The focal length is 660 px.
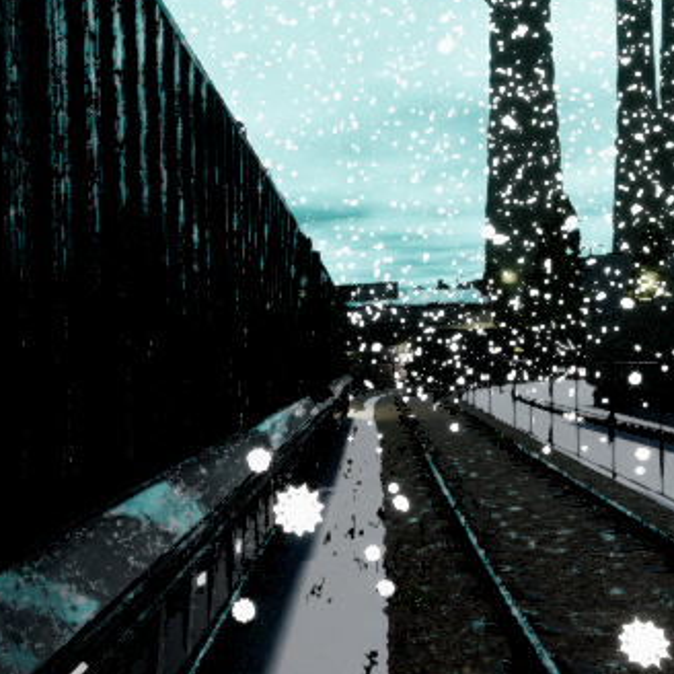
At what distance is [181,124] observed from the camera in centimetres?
383

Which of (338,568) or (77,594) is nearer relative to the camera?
(77,594)

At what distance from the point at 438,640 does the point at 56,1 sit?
490 centimetres

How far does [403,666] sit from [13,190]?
4.32 meters

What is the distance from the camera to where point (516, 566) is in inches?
269

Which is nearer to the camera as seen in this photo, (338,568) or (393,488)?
(338,568)

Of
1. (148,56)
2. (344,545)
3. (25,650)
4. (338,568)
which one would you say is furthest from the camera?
(344,545)

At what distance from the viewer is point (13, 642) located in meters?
1.60

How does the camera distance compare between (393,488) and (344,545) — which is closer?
(344,545)

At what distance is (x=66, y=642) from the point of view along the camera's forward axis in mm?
1768

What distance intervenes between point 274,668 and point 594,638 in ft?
8.24

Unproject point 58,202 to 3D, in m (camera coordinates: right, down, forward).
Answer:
(-0.94, -0.45, 2.23)

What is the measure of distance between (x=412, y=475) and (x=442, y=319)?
58.0 meters

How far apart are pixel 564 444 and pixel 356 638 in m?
13.7

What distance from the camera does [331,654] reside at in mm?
4892

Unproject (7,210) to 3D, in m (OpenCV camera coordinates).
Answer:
(-0.96, -0.37, 1.92)

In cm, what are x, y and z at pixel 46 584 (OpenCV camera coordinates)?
(-84, 71, 185)

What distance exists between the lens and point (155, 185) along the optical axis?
328 centimetres

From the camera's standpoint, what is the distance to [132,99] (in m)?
3.01

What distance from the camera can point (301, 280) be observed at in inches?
365

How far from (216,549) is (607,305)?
261 ft

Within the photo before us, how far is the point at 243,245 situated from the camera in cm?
532

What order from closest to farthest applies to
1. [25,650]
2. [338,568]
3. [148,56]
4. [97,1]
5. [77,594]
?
[25,650]
[77,594]
[97,1]
[148,56]
[338,568]
